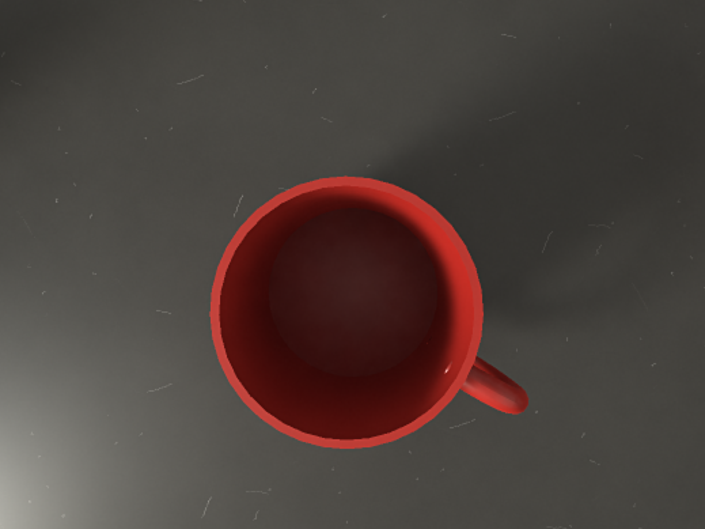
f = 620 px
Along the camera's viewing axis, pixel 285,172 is 31 centimetres out.
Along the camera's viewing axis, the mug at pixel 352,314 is 31 centimetres out.
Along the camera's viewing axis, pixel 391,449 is 32 centimetres out.
